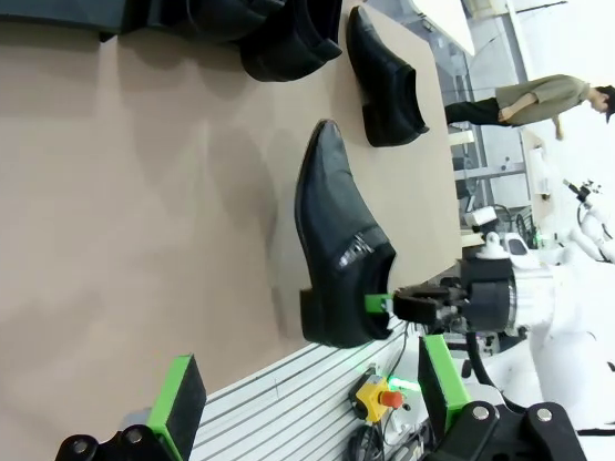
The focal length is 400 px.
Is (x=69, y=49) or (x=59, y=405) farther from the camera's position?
(x=69, y=49)

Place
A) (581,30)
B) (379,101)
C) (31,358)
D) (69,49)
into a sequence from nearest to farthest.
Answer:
(31,358)
(69,49)
(379,101)
(581,30)

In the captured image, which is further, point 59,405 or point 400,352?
point 400,352

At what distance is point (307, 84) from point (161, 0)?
11.68 inches

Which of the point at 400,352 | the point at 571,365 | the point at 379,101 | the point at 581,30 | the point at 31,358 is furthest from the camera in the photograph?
the point at 581,30

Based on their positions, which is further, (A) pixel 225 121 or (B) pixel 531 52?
(B) pixel 531 52

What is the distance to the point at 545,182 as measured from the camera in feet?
7.868

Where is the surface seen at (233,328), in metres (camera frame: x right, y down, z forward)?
(-0.085, 0.112, 0.446)

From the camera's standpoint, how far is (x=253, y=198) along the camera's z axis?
0.485 metres

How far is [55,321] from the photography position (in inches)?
11.63

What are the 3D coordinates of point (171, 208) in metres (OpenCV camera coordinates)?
(-0.139, -0.023, 0.396)

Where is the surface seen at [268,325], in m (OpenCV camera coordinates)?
(-0.048, 0.118, 0.490)

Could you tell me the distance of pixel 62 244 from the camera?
30.6cm

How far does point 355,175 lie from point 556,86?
2.281 m

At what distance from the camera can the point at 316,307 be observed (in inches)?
18.35

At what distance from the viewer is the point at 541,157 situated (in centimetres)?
234.4

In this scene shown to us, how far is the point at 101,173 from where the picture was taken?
1.111 ft

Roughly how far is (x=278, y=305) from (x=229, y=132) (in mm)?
222

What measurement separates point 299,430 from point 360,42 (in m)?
0.725

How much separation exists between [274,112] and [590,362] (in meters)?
0.527

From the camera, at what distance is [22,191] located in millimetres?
280

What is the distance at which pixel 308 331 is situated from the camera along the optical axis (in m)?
0.493

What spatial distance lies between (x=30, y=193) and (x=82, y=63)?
0.134 metres
